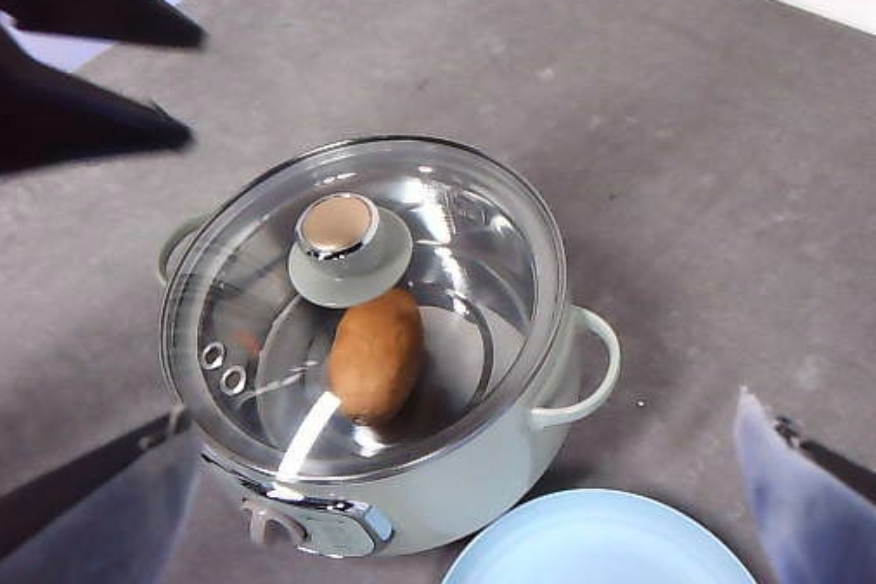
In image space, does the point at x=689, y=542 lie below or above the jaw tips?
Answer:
In the picture, the point at x=689, y=542 is below the jaw tips.
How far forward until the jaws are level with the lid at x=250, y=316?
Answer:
Still 0.359 metres.
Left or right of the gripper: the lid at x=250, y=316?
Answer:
Left.
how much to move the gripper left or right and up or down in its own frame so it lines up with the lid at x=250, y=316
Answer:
It's 0.148 metres left and 0.139 metres down.
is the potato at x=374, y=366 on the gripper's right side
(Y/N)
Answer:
N
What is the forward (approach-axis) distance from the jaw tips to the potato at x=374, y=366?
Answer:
About 0.295 metres, forward only.
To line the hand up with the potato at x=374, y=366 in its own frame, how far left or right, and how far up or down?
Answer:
You'd move 0.058 metres left and 0.143 metres down.
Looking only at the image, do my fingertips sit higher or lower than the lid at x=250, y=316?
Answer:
The fingertips are lower in the image.
